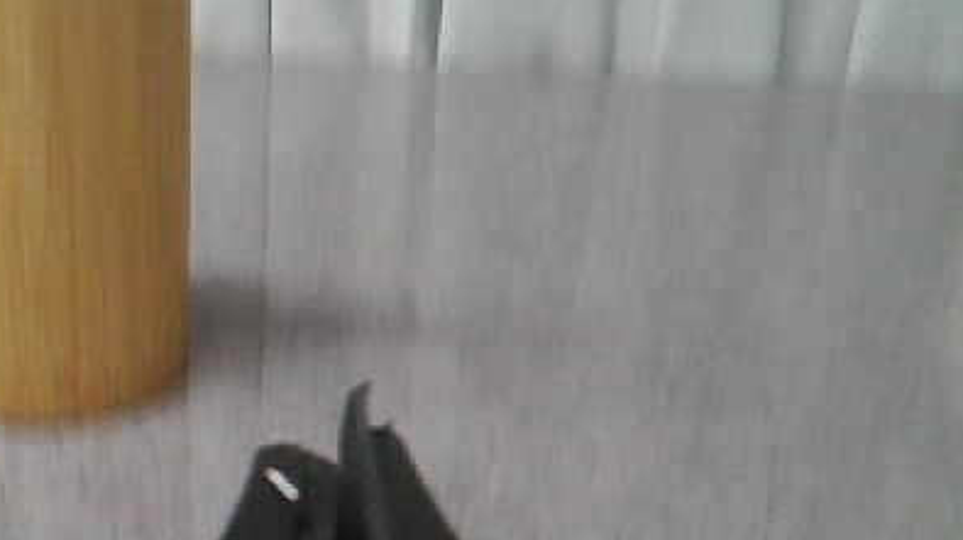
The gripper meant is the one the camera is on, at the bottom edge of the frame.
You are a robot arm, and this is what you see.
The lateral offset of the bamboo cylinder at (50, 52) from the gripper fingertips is 7.4 centimeters left.
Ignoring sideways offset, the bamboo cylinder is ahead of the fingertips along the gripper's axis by 21.5 centimeters.
